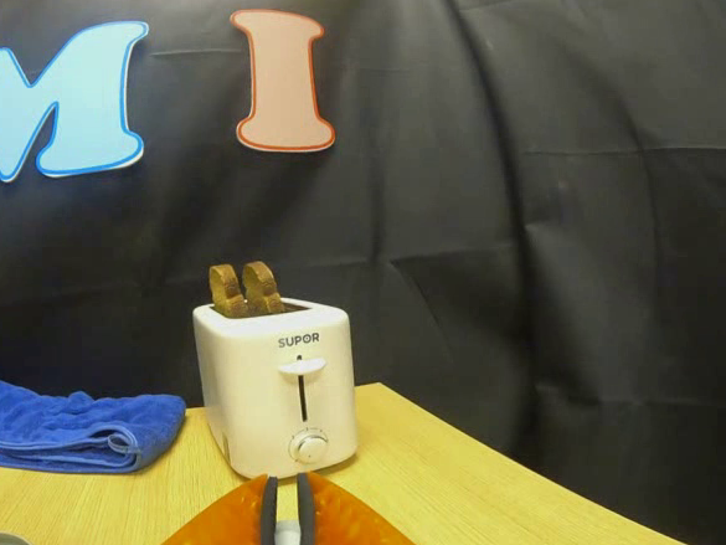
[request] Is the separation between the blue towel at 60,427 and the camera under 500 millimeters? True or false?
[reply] true
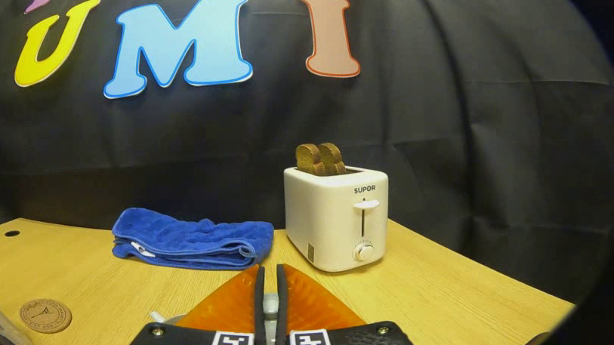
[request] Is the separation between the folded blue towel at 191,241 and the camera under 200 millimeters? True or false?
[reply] false
